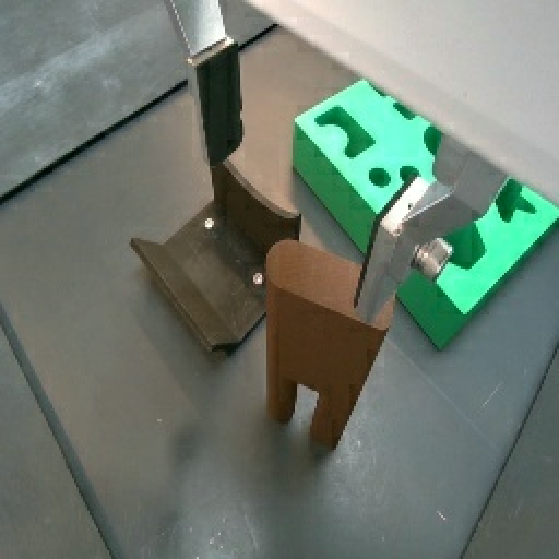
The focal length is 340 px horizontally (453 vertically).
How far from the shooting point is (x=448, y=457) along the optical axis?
0.273 metres

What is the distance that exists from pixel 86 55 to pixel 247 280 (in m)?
0.312

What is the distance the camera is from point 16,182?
39.0cm

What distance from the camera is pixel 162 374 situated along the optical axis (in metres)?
0.302

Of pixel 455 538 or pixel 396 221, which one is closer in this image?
pixel 396 221

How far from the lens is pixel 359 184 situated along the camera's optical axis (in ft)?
1.097

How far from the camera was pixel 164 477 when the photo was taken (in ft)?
0.872

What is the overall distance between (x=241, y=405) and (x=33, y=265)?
248 millimetres

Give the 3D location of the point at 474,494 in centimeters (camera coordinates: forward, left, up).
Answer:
(26.1, -15.6, -12.5)

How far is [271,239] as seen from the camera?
324 mm

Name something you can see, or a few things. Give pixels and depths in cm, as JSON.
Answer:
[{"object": "dark fixture", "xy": [219, 263], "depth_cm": 34.6}, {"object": "block", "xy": [350, 180], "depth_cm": 33.7}]

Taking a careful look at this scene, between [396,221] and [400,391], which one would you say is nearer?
[396,221]

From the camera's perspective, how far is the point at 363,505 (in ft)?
0.846

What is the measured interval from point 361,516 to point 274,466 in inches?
2.80

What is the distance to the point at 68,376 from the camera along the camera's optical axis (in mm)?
300

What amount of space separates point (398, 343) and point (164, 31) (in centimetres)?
43.4

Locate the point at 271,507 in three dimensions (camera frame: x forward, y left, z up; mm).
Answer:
(257, 1, -130)

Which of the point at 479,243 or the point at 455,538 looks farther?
the point at 479,243
